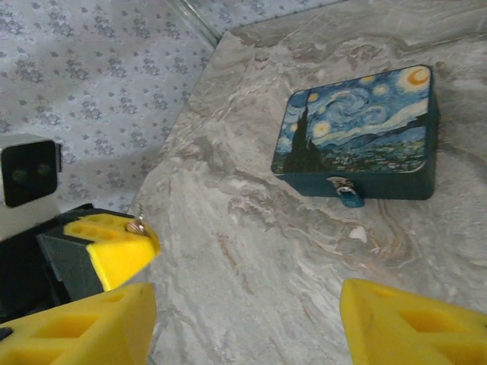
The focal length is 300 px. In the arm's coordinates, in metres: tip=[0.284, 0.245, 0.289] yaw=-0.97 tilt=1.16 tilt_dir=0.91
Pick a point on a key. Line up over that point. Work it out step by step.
Key: pixel (137, 225)
Spot straight below the gripper: (418, 352)
Error right in the picture ~ -0.094 m
Error up in the picture ~ 0.059 m
Picture right, in the arm's axes = (cos(yaw), sin(yaw)) = (cos(-0.97), sin(-0.97)) = (0.565, -0.825)
Picture up, in the arm's axes = (-sin(yaw), cos(yaw)) = (0.825, 0.565)
Move = error right * picture right + error up * picture up = -0.094 * (0.565, -0.825) + 0.059 * (0.825, 0.565) = (-0.004, 0.111) m
New position = tip + move = (0.284, 0.245) + (-0.004, 0.111) = (0.280, 0.356) m
Distance to move = sqrt((-0.004)**2 + 0.111**2) = 0.111 m
Lined up before moving (within 0.02 m)? 0.111 >= 0.02, so no
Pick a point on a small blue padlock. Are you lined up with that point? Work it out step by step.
Small blue padlock: pixel (348, 197)
Spot straight below the gripper: (418, 352)
Error right in the picture ~ -0.022 m
Error up in the picture ~ 0.163 m
Picture right, in the arm's axes = (cos(yaw), sin(yaw)) = (cos(-0.97), sin(-0.97)) = (0.565, -0.825)
Picture up, in the arm's axes = (-sin(yaw), cos(yaw)) = (0.825, 0.565)
Move = error right * picture right + error up * picture up = -0.022 * (0.565, -0.825) + 0.163 * (0.825, 0.565) = (0.122, 0.110) m
New position = tip + move = (0.284, 0.245) + (0.122, 0.110) = (0.406, 0.355) m
Distance to move = sqrt(0.122**2 + 0.110**2) = 0.164 m
Lined up (within 0.02 m)? 0.164 >= 0.02, so no
